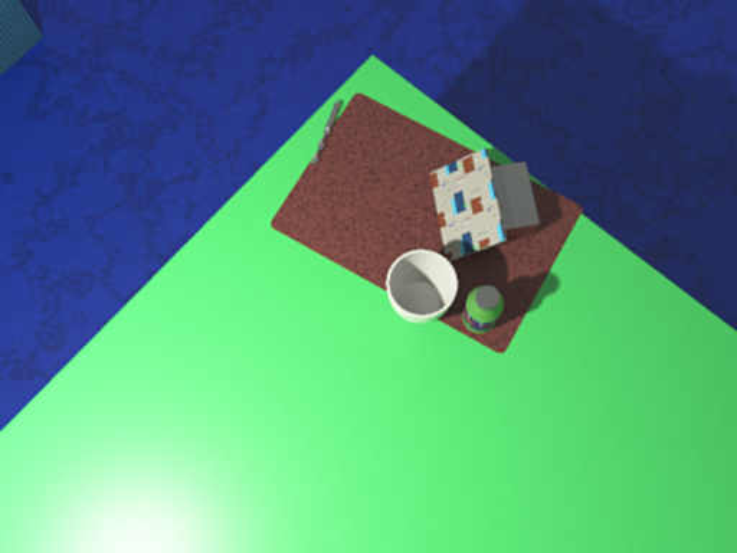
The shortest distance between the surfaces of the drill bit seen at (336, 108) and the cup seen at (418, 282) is 22cm.
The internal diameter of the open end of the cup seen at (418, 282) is 9cm.
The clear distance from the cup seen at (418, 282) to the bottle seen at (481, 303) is 2cm.
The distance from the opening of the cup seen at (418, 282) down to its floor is 9cm.
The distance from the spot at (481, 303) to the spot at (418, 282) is 14cm.
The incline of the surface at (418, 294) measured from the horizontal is 0°.
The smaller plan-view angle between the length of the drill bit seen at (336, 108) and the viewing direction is 23°.
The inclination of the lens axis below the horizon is 73°.
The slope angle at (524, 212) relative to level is 0°.
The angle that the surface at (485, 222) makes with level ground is 38°.
